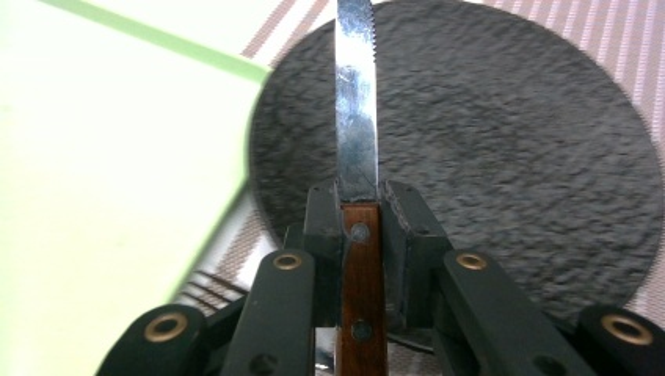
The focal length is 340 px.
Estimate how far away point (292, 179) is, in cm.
17.2
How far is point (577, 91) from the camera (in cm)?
19.4
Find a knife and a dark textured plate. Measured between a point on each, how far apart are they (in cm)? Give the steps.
Knife: at (361, 356), depth: about 8.1 cm
Dark textured plate: at (513, 137), depth: about 19.1 cm
Gap across the image: about 11.8 cm
Depth gap = 19.1 - 8.1 = 11.0 cm
Total distance = sqrt(gap across the image^2 + depth gap^2) = sqrt(11.8^2 + 11.0^2) = 16.1 cm
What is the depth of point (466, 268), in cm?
6.7
